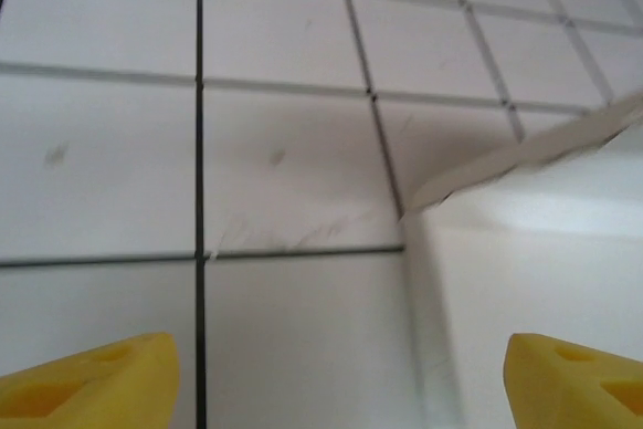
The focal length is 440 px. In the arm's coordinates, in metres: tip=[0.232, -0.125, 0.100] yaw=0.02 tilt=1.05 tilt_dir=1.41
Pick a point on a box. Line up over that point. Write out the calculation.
Box: pixel (568, 260)
Where the gripper would land: (270, 403)
Error right in the image ~ 0.160 m
Error up in the image ~ 0.077 m
Image right, in the arm's axes = (cos(yaw), sin(yaw)) = (cos(0.02), sin(0.02)) = (1.000, 0.020)
Image up, in the arm's axes = (-sin(yaw), cos(yaw)) = (-0.020, 1.000)
Move = error right * image right + error up * image up = 0.160 * (1.000, 0.020) + 0.077 * (-0.020, 1.000) = (0.158, 0.080) m
Target = tip + move = (0.232, -0.125) + (0.158, 0.080) = (0.390, -0.045) m
Length of the move = sqrt(0.158**2 + 0.080**2) = 0.177 m
Lined up already (within 0.02 m)? 0.177 >= 0.02, so no
